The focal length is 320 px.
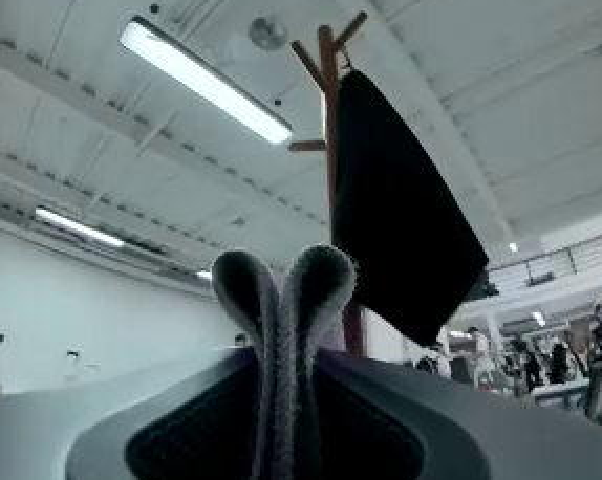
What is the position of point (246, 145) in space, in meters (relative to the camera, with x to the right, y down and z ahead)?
(-0.455, -0.785, 2.536)

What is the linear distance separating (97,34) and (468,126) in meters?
2.747

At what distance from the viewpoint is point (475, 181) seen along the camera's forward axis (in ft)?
8.636

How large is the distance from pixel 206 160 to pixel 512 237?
11.984 feet

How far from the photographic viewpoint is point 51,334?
368.7 cm

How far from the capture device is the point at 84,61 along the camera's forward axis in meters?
1.685

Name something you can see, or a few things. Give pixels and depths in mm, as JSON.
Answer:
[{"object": "cloth", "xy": [282, 363], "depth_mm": 86}]

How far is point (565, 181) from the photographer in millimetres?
2842

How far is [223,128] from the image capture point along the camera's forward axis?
2.352 metres

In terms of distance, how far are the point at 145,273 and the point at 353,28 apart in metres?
4.902

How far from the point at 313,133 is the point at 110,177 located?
2.188m

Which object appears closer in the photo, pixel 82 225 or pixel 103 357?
pixel 82 225

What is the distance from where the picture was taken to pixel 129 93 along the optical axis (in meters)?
1.977

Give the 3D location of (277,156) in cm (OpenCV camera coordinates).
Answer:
(-19.7, -72.2, 265.6)

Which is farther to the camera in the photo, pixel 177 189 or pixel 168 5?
pixel 177 189

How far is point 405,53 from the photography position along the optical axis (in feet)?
5.140

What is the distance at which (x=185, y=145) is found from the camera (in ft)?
8.315

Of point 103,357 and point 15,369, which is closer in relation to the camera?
point 15,369
